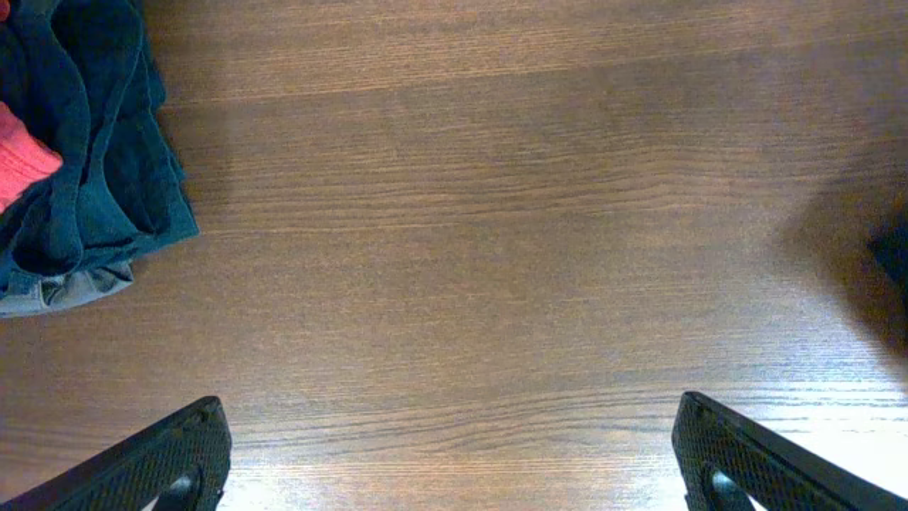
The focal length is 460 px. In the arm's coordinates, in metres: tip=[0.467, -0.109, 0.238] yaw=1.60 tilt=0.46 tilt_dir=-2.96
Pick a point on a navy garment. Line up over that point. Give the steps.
Navy garment: at (102, 213)
Going straight down, the gripper lands at: (477, 301)
Error right in the picture ~ -0.241 m
Error up in the picture ~ 0.058 m
Picture right, in the arm's axes = (cos(yaw), sin(yaw)) = (cos(1.60), sin(1.60)) = (-0.029, 1.000)
Picture up, in the arm's axes = (-sin(yaw), cos(yaw)) = (-1.000, -0.029)
Move = error right * picture right + error up * picture up = -0.241 * (-0.029, 1.000) + 0.058 * (-1.000, -0.029) = (-0.051, -0.243) m
Goal = tip + move = (0.467, -0.109) + (-0.051, -0.243) = (0.416, -0.352) m
Length of the move = sqrt((-0.051)**2 + (-0.243)**2) = 0.248 m
Lined up before moving (within 0.02 m)? 0.248 >= 0.02, so no
